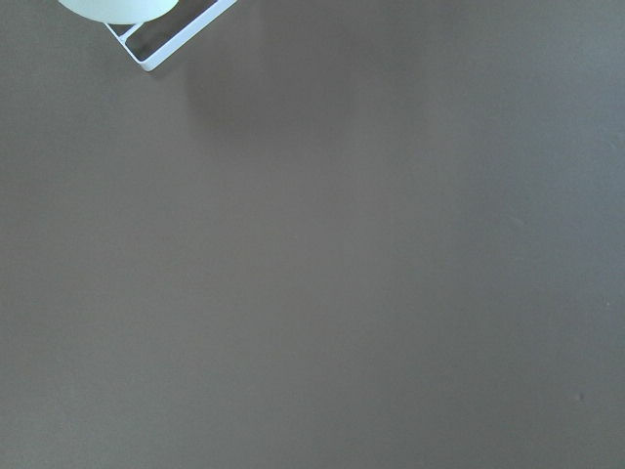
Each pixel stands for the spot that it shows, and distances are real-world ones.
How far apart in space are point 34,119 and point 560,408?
1.453ft

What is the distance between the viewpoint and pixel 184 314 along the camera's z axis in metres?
0.33

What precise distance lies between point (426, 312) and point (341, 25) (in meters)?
0.22

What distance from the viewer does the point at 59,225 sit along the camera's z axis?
0.34m

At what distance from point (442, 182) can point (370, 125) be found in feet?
0.22

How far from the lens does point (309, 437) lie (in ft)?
1.08

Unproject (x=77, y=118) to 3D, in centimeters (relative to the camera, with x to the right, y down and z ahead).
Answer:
(-17.5, -8.8, 33.8)

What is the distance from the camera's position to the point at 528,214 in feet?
1.10

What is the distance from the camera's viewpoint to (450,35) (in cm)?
34.1

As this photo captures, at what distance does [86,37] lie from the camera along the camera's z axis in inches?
13.41

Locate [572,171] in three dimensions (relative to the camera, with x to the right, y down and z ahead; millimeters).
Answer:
(193, -49, 337)

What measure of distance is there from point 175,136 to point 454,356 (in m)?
0.26

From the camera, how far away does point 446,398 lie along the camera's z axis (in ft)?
1.08

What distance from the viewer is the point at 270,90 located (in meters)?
0.34

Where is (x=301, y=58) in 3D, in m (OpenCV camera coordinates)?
(-0.009, -0.134, 0.340)

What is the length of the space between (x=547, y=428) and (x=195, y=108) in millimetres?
349

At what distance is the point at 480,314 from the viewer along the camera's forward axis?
33.3 cm

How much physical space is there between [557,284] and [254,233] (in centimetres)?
22.6
